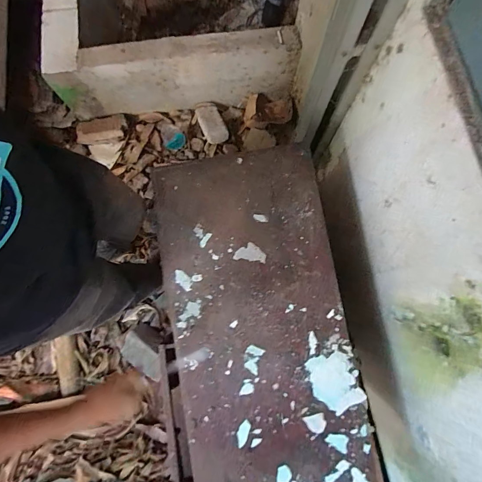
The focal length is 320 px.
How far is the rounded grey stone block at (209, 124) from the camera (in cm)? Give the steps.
Endpoints: (201, 104), (222, 144)
Real size ≈ 21.7 cm
Size in the image = sqrt((222 - 201)^2 + (144 - 104)^2) = 45 px
Distance from the camera = focal length * real size / size in the image = 320 * 21.7 / 45 = 154.3 cm
